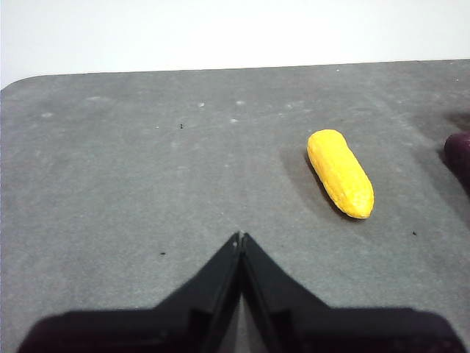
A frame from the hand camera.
### Seen through the back of a slide of this image, which side holds the yellow corn cob, right or left?
1: left
2: right
1

### If a spotlight sweeping sideways lit the eggplant first and then the yellow corn cob, which way was it moving, right or left?
1: left
2: right
1

### If the two vertical halves of the frame changed places, would the eggplant be found to the right of the centre line?
1: yes
2: no
2

